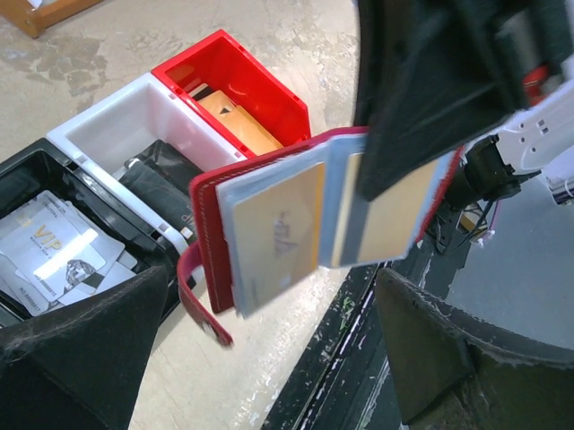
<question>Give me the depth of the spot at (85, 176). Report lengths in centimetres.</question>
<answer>about 29.3 cm</answer>
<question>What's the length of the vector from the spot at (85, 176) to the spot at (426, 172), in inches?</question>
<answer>about 10.6 in</answer>
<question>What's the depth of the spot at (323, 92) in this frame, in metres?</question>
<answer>about 0.570 m</answer>
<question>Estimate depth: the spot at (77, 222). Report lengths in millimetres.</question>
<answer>about 323 mm</answer>
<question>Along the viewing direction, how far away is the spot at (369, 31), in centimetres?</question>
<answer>about 14.6 cm</answer>
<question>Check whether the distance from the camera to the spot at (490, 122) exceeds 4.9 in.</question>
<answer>yes</answer>
